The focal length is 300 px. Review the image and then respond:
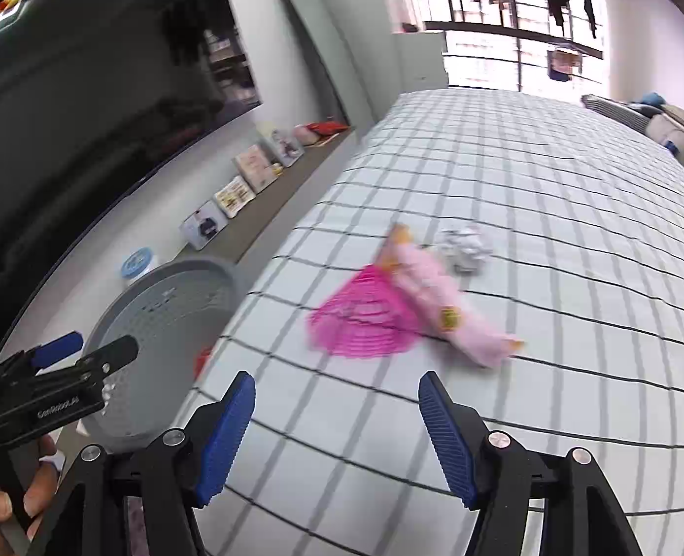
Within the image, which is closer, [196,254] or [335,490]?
[335,490]

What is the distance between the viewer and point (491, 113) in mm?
543

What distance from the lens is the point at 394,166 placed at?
1.224ft

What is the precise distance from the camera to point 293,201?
46.79 inches

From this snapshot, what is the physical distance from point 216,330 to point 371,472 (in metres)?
0.349

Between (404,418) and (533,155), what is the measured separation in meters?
0.430

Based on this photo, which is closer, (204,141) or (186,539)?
(186,539)

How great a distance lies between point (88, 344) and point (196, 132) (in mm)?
895

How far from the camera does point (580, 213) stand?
0.845ft

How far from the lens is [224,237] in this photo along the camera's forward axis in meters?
1.033

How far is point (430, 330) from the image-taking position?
0.193 meters

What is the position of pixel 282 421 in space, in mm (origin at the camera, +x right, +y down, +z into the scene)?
(-36, 86, 165)

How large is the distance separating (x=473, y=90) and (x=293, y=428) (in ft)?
3.313

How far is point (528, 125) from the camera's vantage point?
482 millimetres

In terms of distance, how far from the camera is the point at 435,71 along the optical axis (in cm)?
172.6

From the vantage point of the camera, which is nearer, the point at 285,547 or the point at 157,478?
the point at 157,478

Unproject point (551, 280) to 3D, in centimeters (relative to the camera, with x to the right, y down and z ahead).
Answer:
(16.9, -0.2, 20.2)
